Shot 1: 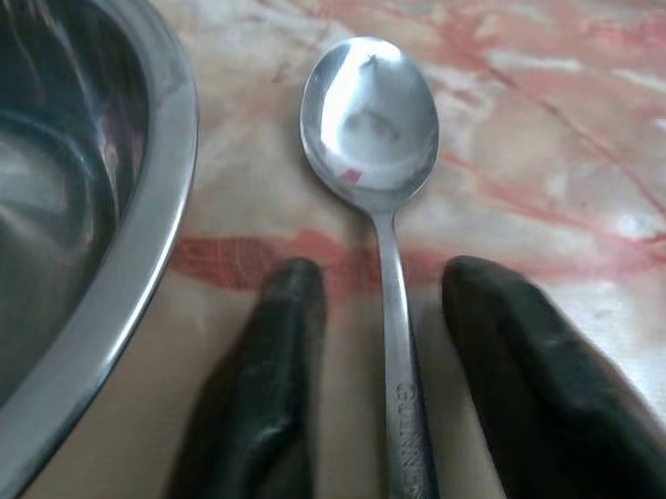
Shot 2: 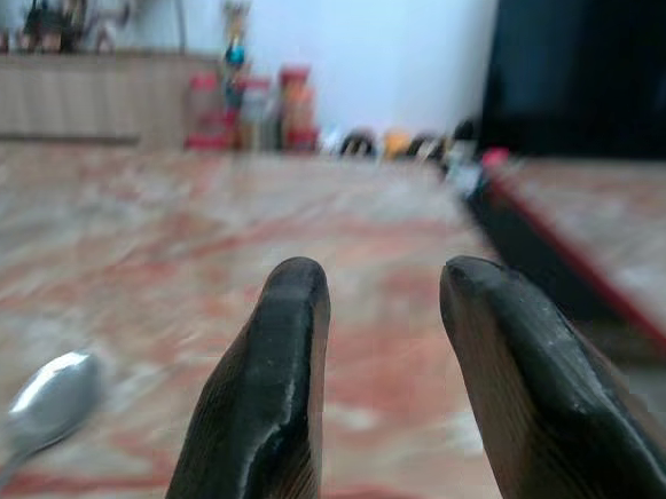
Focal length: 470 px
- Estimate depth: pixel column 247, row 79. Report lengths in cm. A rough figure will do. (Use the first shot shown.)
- 16 cm.
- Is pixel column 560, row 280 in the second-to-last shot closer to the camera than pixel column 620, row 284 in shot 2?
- Yep.
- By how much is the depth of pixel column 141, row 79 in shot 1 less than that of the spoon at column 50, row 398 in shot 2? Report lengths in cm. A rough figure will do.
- 16 cm.
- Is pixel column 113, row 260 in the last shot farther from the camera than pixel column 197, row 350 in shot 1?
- Yep.
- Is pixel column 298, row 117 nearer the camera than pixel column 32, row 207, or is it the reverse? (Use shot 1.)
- Pixel column 32, row 207.
